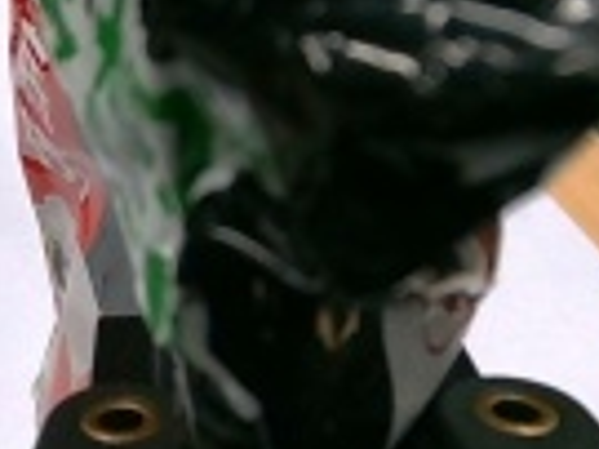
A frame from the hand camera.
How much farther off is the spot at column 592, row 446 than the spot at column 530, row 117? About 0.030 m.
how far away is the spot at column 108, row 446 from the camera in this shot The camera is 0.072 m from the spot at column 108, row 446.
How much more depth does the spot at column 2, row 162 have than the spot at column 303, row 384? It's 0.390 m farther away.
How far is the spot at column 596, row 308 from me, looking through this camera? About 0.455 m.
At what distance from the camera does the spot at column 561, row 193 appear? Estimated at 0.512 m.
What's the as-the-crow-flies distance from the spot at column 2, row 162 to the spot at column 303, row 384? Just about 0.417 m.
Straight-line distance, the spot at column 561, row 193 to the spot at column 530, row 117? It comes to 0.483 m.
